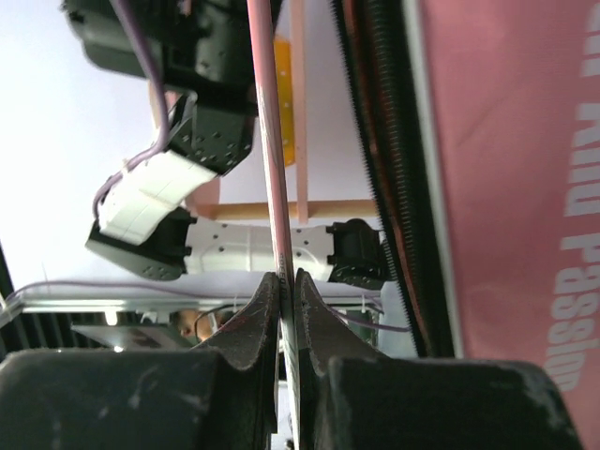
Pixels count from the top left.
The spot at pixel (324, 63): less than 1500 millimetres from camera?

Yes.

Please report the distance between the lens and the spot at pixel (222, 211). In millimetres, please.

613 millimetres.

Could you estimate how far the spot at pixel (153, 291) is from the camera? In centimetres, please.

92.4 centimetres.

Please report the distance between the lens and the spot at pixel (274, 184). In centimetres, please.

12.8 centimetres.

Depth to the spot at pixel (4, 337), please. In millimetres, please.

930 millimetres.

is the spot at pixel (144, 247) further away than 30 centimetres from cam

Yes.

